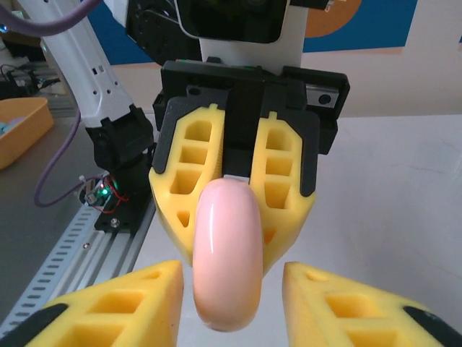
What planar nudge makes the fingers point straight at the case near (x=227, y=253)? Spell it out.
Answer: Left by zero centimetres, then up by two centimetres
